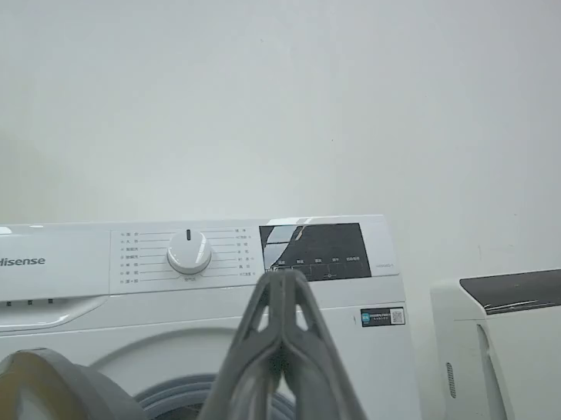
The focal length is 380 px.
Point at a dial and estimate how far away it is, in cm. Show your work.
Location: (188, 251)
Opposite edges: (168, 244), (210, 261)
Size in pixels = sqrt((210 - 168)^2 + (261 - 244)^2) = 45 px
Actual size ≈ 5.4 cm
Depth = focal length * actual size / size in pixels = 380 * 5.4 / 45 = 45.6 cm
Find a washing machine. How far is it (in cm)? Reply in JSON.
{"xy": [23, 281], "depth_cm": 43.7}
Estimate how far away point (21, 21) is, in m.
0.942
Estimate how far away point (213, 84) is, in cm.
100.8
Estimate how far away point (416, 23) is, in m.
1.129
